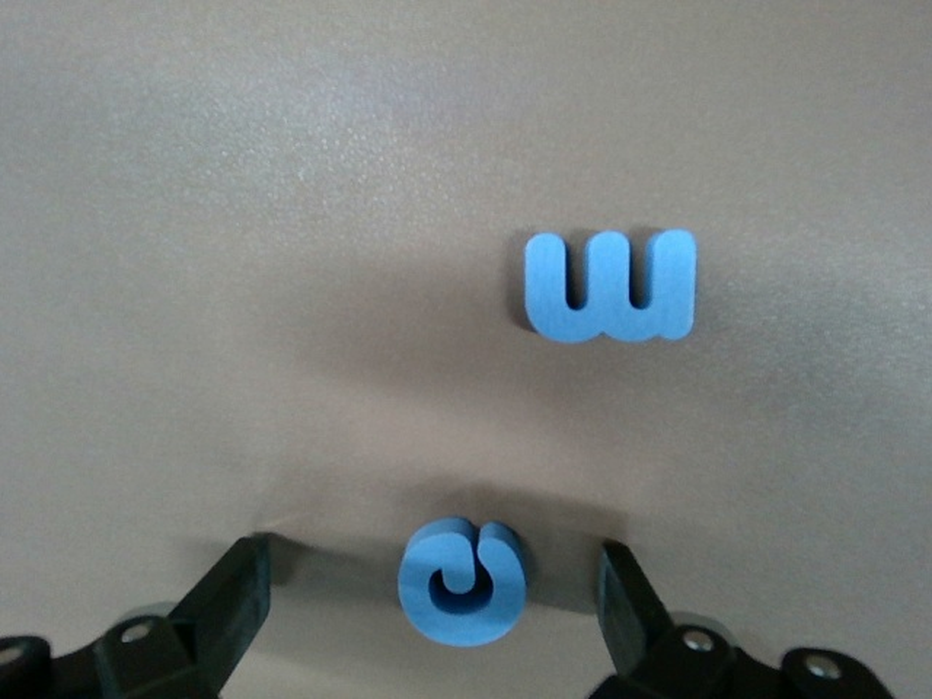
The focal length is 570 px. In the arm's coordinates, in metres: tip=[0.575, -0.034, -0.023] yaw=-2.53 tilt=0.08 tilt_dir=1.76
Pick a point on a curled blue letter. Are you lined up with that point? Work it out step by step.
Curled blue letter: at (460, 575)
Going straight down, the gripper lands at: (435, 569)
Error right in the image ~ 0.008 m
Error up in the image ~ 0.011 m
Image right, in the arm's axes = (cos(yaw), sin(yaw)) = (cos(-2.53), sin(-2.53)) = (-0.819, -0.574)
Image up, in the arm's axes = (-sin(yaw), cos(yaw)) = (0.574, -0.819)
Move = error right * image right + error up * image up = 0.008 * (-0.819, -0.574) + 0.011 * (0.574, -0.819) = (0.000, -0.014) m
Target = tip + move = (0.575, -0.034) + (0.000, -0.014) = (0.575, -0.048) m
Length of the move = sqrt(0.000**2 + (-0.014)**2) = 0.014 m
Lined up (within 0.02 m)? 0.014 < 0.02, so yes
